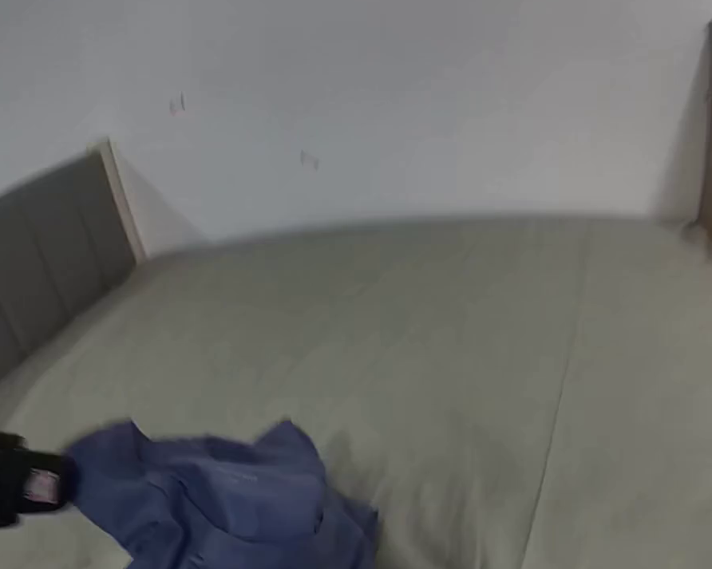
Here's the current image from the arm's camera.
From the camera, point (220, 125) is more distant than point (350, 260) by 248 millimeters.
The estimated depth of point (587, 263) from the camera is 697 millimeters.
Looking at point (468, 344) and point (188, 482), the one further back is point (468, 344).
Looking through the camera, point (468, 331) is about 562 millimeters away.
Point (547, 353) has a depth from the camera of 485 millimeters.
